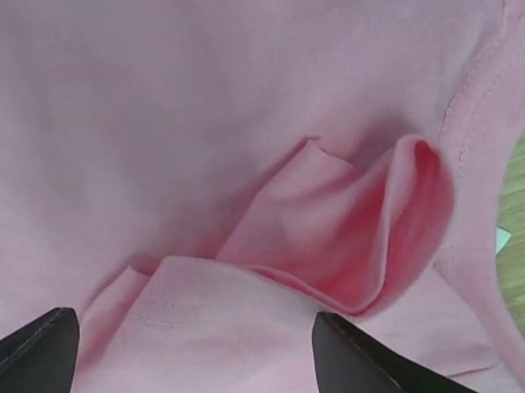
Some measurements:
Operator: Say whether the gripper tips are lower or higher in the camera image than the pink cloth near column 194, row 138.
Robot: Lower.
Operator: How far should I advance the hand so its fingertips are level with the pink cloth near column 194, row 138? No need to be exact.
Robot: ~2 in.
